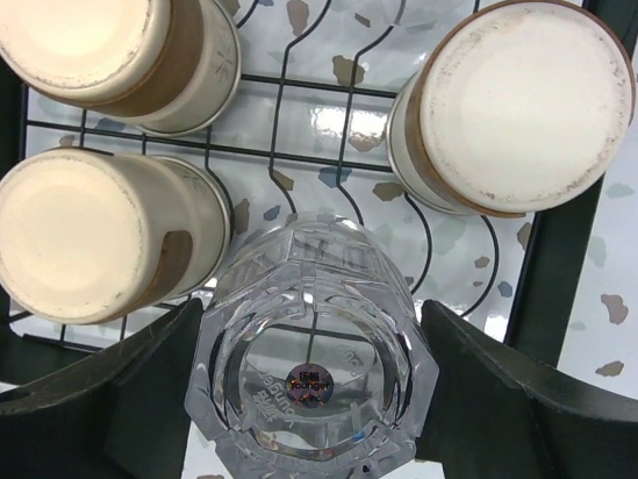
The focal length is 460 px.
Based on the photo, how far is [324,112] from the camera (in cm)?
25.7

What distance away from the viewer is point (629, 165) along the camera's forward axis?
246 millimetres

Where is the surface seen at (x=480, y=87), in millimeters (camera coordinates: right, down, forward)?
(50, -47, 144)

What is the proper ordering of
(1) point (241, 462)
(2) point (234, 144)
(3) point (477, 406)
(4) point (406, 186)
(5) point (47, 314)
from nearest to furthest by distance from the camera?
1. (3) point (477, 406)
2. (1) point (241, 462)
3. (5) point (47, 314)
4. (4) point (406, 186)
5. (2) point (234, 144)

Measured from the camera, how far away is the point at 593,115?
14.2 cm

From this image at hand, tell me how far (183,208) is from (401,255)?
126 mm

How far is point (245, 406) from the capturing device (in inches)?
4.59

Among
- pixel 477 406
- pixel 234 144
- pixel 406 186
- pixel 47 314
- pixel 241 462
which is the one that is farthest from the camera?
pixel 234 144

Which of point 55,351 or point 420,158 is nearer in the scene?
point 420,158

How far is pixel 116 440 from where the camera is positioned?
0.268 ft

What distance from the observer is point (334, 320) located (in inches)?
4.49

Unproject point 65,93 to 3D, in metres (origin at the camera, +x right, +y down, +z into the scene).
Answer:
(-0.088, -0.051, 0.159)

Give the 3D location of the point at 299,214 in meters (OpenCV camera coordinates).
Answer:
(-0.011, -0.014, 0.264)

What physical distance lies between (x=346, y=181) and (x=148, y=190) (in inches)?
4.70

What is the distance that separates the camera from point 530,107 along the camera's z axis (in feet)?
0.47

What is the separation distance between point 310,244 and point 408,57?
6.13 inches

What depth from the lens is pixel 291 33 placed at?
25.4 cm

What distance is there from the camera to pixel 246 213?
267 mm

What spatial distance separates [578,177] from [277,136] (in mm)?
162

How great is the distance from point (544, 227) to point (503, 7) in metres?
0.12

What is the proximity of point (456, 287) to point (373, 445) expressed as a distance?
0.531ft

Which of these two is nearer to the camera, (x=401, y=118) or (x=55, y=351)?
(x=401, y=118)

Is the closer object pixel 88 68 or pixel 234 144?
pixel 88 68
